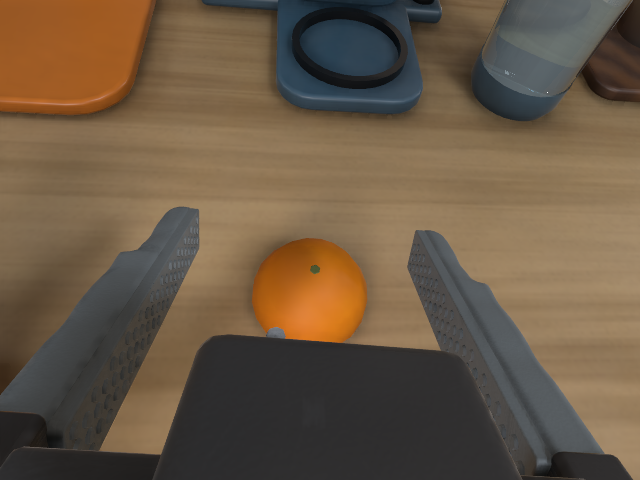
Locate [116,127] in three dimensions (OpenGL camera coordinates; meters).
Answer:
(-0.153, 0.084, -0.330)

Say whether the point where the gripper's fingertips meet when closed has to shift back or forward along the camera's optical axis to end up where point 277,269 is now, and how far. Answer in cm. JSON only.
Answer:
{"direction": "forward", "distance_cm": 8.2}

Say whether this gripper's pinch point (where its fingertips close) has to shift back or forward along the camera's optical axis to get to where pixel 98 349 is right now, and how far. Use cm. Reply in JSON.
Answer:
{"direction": "back", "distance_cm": 7.8}

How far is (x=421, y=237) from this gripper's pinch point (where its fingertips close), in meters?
0.04

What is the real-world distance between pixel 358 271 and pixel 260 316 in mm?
63

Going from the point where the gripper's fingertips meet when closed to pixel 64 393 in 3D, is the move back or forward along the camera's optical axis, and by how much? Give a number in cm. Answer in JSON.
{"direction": "back", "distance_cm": 9.0}

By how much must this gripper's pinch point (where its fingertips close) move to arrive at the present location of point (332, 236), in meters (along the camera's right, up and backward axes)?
(0.014, 0.002, -0.132)

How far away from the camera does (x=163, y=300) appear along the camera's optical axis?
125 mm

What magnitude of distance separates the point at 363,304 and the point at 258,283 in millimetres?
64

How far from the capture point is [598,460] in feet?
0.25

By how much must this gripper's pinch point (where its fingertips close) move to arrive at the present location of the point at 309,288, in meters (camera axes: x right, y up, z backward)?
(-0.001, -0.027, -0.072)

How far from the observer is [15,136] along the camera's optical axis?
1.036 ft

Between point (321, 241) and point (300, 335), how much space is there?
58 mm

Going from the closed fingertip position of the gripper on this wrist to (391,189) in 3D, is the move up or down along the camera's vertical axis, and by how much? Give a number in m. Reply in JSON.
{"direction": "up", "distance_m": 0.037}

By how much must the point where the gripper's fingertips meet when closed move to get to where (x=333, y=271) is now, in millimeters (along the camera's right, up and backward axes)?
(13, -18, -79)

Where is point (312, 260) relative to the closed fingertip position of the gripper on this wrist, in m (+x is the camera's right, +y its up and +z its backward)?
(0.001, -0.012, -0.080)

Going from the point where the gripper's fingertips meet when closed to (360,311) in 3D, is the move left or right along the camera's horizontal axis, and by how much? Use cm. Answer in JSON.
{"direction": "right", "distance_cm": 2.9}

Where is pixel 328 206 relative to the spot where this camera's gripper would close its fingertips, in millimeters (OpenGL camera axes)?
(11, 23, -145)

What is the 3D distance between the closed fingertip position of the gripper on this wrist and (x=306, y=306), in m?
0.08

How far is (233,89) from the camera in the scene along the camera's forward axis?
14.34 inches
